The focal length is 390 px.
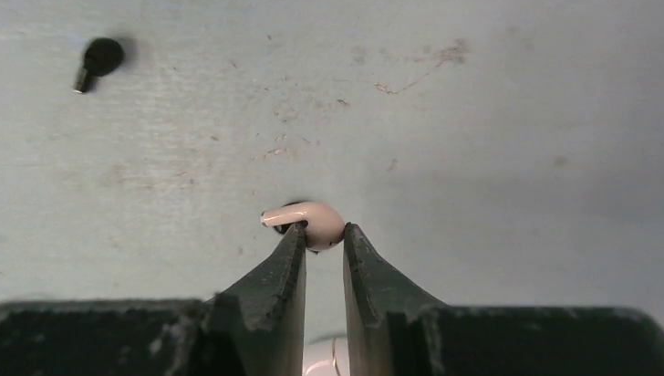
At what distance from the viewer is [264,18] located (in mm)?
165

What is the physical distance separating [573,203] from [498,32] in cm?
8.9

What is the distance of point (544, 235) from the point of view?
0.639 feet

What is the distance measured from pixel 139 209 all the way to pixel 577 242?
0.222 meters

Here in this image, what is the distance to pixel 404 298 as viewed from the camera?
3.09 inches

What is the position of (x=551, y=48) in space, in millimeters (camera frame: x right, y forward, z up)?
(92, 164, 58)

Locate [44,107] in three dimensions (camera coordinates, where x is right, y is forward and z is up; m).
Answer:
(-0.138, 0.184, 0.039)

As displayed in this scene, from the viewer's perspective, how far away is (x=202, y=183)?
0.194 meters

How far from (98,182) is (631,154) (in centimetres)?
25.5

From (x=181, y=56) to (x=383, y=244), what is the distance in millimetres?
130

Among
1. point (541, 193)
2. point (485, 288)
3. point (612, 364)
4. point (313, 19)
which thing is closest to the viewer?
point (612, 364)

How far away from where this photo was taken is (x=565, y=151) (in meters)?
0.179

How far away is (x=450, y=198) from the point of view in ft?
0.624

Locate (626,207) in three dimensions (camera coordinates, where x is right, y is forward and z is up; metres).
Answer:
(0.140, 0.188, -0.009)

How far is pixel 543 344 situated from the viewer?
3.2 centimetres

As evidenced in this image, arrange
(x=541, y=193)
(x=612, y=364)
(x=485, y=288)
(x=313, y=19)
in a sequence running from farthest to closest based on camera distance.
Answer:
(x=485, y=288)
(x=541, y=193)
(x=313, y=19)
(x=612, y=364)

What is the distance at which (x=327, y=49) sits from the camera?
0.168 m

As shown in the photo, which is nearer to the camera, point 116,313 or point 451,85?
point 116,313

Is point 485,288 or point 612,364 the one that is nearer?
point 612,364

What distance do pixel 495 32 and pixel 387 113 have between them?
55 millimetres

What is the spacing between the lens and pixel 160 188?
0.195 meters

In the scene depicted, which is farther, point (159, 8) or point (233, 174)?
point (233, 174)

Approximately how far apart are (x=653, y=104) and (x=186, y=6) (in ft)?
0.675
